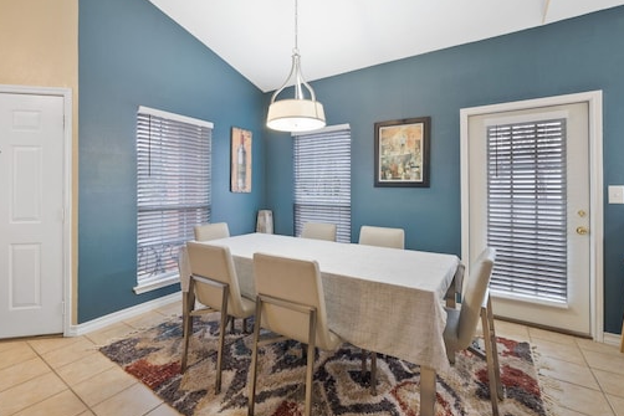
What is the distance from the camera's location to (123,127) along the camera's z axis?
9.25 feet

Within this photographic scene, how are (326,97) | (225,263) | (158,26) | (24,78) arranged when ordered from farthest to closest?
(326,97) → (158,26) → (24,78) → (225,263)

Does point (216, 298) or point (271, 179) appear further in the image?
point (271, 179)

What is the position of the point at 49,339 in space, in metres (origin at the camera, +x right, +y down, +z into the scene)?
(-2.21, 1.10, 2.52)

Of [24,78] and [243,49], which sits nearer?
[24,78]

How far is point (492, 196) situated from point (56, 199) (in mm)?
3957

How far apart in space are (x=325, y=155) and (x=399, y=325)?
9.01 feet

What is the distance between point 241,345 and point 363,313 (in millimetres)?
1283

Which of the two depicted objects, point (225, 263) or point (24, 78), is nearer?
point (225, 263)

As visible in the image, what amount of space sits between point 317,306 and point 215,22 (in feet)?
10.4

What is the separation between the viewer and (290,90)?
417 centimetres

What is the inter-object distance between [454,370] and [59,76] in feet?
12.7

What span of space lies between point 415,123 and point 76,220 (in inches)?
134

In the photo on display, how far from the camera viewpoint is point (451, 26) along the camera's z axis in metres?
2.77

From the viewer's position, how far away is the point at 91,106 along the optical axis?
258cm

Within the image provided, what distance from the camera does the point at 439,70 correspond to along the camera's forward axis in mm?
3105

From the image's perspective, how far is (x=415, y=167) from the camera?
3.28 m

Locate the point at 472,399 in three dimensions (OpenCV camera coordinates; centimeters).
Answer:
(95, 113, 191)

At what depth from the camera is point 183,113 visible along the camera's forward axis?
10.9ft

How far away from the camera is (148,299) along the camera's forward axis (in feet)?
10.3

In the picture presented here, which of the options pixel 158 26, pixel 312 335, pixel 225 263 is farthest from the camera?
pixel 158 26

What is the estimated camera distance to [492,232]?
2.97m

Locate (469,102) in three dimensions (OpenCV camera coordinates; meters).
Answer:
(1.55, -1.06, 2.98)
